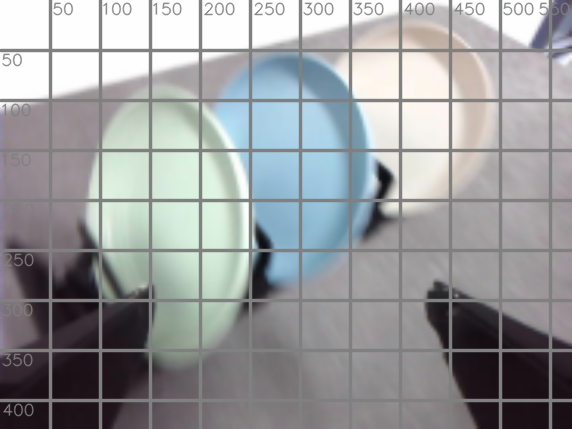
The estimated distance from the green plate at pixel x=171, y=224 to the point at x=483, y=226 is 37.3 cm.
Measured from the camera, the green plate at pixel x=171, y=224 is 35.8 cm away.
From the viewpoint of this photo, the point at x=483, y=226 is 50.6 cm away.
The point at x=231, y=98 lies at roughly 41.9 cm from the camera.
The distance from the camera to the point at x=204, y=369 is 35.8 cm.
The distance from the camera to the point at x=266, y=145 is 41.0 cm.
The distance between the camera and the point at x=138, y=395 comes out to 34.0 cm.
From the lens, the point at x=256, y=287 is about 39.6 cm away.
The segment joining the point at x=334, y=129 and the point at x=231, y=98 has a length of 12.8 cm.
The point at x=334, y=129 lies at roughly 35.5 cm from the camera.
